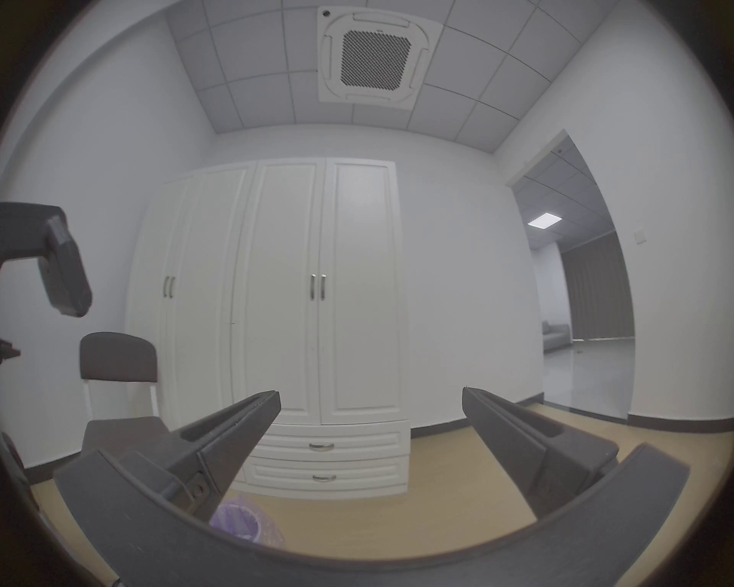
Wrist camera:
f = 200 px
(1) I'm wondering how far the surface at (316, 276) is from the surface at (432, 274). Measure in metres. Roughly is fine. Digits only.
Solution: 1.00
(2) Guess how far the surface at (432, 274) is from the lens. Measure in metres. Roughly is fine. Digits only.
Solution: 1.52
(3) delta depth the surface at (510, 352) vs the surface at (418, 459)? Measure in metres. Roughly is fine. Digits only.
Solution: 0.49
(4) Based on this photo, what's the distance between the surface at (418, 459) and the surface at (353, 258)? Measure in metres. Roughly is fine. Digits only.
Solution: 1.29
